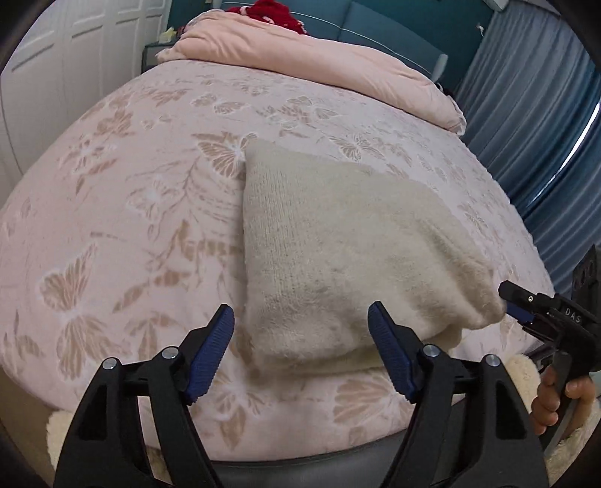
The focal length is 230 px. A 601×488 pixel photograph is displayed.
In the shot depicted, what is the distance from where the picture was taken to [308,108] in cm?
53.5

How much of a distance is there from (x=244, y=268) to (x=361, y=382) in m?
0.16

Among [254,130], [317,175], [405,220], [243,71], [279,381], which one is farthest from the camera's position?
[243,71]

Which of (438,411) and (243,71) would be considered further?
(243,71)

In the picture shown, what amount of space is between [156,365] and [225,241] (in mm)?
175

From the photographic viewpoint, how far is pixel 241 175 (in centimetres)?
29.8

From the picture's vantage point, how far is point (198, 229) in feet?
0.74

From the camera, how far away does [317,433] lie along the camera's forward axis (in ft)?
0.49

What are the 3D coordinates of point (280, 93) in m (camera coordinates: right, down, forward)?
(-0.057, -0.429, 0.556)

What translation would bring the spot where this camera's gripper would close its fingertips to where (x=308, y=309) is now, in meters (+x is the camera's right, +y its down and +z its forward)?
(0.006, 0.011, 0.027)

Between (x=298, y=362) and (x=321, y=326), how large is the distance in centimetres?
3.2

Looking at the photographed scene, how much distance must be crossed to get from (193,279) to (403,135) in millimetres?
778

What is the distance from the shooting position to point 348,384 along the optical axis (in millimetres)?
179

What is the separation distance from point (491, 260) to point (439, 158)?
1.494 feet

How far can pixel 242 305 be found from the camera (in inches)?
7.66

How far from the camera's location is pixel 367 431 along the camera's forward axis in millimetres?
164

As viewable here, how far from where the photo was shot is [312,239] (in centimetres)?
19.2

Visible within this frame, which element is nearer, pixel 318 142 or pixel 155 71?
pixel 318 142

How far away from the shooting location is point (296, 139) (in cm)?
40.5

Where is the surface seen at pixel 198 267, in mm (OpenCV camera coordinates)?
(-95, 21, 200)

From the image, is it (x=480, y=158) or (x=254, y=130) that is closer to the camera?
(x=254, y=130)

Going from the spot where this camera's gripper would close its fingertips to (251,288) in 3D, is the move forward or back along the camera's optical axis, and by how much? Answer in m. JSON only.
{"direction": "forward", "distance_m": 0.038}

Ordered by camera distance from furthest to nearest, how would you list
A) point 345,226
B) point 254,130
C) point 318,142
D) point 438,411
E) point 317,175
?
1. point 318,142
2. point 254,130
3. point 317,175
4. point 345,226
5. point 438,411

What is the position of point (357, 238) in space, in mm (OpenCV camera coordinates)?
(51, -5, 204)

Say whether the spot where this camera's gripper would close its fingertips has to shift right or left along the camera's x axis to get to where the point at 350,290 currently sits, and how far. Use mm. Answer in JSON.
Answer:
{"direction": "right", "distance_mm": 38}

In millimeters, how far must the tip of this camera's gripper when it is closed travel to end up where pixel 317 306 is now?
33

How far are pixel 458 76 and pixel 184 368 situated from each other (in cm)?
276.7
